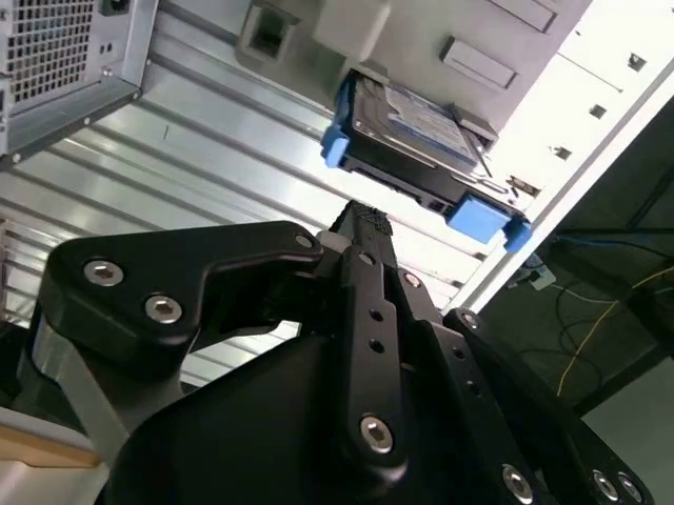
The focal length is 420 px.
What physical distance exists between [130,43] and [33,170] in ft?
0.56

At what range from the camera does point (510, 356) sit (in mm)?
115

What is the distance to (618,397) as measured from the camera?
1.65 meters

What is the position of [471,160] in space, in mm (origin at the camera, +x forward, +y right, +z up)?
(241, 79, 52)

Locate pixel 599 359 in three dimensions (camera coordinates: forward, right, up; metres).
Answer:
(1.614, 1.033, -0.430)

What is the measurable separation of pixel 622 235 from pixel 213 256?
1437 mm

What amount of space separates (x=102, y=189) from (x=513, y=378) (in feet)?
1.33

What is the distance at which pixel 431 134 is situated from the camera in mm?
248

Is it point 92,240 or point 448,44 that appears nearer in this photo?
point 92,240

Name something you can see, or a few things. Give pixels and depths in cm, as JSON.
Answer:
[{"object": "disk", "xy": [415, 148], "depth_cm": 21.1}]

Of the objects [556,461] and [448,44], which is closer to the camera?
[556,461]

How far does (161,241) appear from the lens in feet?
0.29

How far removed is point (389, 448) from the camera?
65 mm

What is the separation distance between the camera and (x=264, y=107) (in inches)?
13.65

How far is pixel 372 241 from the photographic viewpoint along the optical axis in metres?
0.14

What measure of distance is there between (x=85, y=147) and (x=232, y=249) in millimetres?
355

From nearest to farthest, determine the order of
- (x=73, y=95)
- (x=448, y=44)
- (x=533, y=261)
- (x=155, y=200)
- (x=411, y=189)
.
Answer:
(x=411, y=189), (x=73, y=95), (x=448, y=44), (x=155, y=200), (x=533, y=261)

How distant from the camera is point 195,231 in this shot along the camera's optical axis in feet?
0.32
